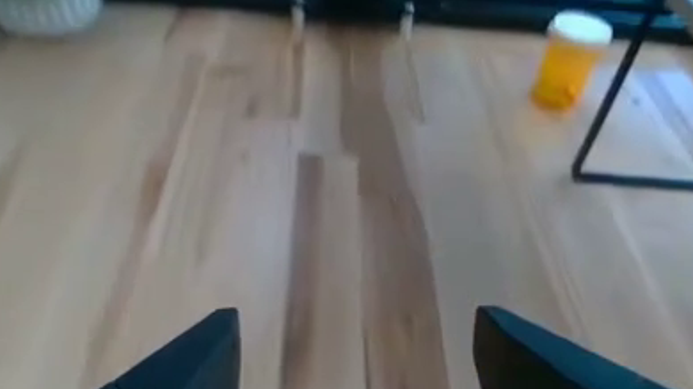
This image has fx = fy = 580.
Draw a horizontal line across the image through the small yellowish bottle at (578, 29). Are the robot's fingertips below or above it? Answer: Below.
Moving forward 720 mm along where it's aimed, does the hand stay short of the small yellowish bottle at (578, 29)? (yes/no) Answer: No.
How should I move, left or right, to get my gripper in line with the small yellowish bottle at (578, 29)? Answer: Right.
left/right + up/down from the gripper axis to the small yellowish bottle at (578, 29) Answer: 202 mm right, 49 mm up.
